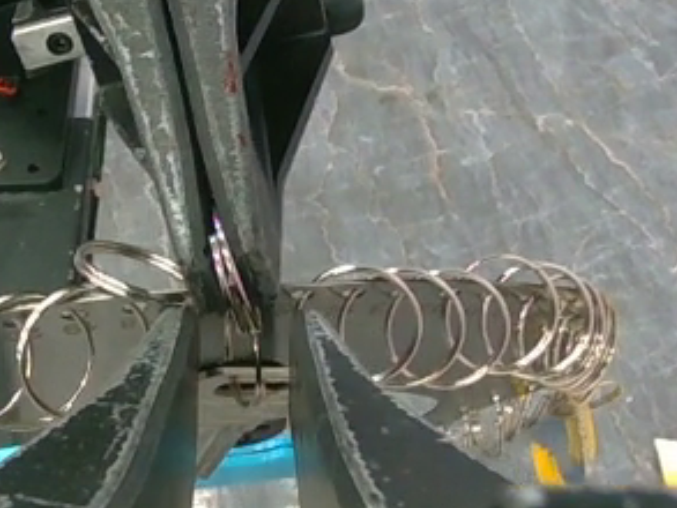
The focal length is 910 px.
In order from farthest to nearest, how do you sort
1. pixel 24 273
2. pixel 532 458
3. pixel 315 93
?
pixel 24 273 → pixel 532 458 → pixel 315 93

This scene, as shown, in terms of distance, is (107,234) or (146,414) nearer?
(146,414)

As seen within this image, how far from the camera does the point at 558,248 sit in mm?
466

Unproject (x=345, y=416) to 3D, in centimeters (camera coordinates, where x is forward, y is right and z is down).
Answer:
(10.2, 0.1, 1.8)

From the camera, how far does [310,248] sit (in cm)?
45.9

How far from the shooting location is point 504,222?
1.551 feet

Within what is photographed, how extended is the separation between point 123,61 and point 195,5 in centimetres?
1.4

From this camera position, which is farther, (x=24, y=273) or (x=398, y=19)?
(x=398, y=19)

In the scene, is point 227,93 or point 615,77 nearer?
point 227,93

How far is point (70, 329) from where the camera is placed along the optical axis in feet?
0.565

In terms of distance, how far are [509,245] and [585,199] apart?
5.2cm

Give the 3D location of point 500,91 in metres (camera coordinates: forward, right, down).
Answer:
(0.520, 0.091, -0.093)

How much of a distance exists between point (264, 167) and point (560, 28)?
0.437 meters

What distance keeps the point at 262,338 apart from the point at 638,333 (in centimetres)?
32.6

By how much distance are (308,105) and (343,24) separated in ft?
0.083

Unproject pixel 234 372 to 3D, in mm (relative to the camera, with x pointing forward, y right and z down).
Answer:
(157, -18, 20)

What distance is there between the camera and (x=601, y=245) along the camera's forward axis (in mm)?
468

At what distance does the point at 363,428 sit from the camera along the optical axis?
99 millimetres

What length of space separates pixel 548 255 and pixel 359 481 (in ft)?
1.292

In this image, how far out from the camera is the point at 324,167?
1.596 feet

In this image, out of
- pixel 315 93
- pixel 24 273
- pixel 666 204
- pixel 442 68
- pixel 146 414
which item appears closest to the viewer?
pixel 146 414

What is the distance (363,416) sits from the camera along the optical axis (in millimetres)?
102

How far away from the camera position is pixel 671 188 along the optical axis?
19.24 inches
